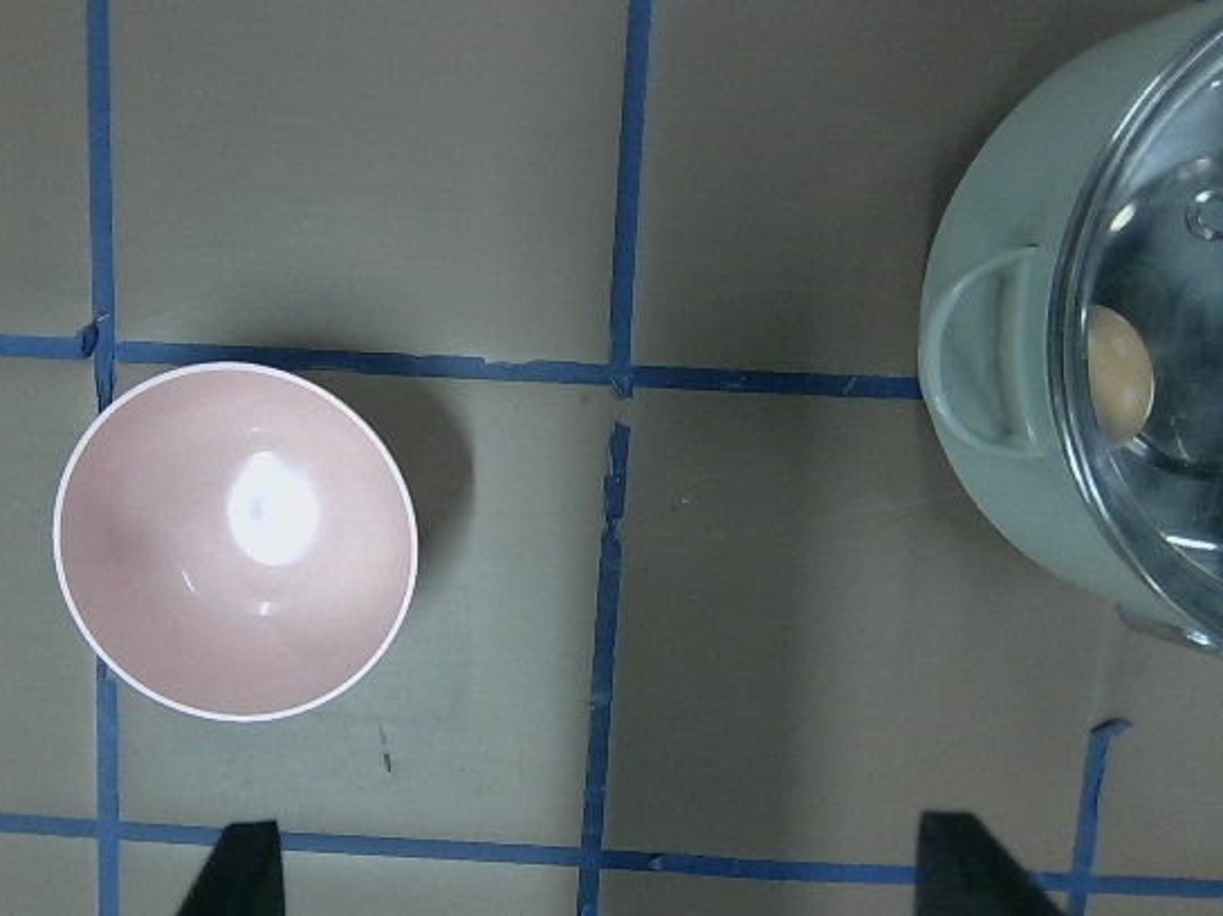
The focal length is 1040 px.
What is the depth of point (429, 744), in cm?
50.7
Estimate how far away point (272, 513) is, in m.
0.484
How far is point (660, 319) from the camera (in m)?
0.473
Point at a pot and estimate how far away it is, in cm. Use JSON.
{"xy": [1071, 315], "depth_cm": 33.9}
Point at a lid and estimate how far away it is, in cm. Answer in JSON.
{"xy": [1136, 342], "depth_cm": 39.9}
